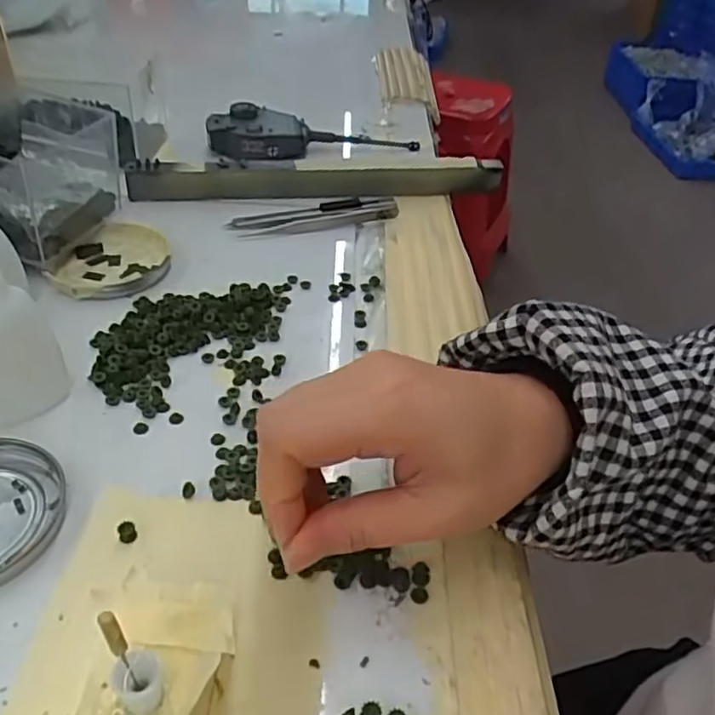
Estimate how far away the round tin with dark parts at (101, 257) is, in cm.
44.4
